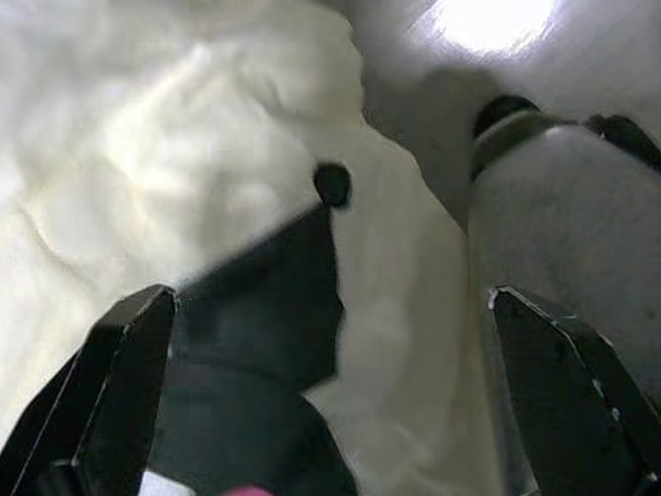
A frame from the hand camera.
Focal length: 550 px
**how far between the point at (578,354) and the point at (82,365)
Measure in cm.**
Roughly 7.4 centimeters.

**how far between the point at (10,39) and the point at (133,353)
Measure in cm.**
Roughly 18.6 centimeters.

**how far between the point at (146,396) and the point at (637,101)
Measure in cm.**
Roughly 64.3 centimeters.

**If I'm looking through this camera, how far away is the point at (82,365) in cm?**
Depth: 7.8 centimeters.

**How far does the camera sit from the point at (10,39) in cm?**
I'd say 21.0 centimeters.

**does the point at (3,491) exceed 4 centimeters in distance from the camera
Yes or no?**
yes

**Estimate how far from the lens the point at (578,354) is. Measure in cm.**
Approximately 8.5 centimeters.

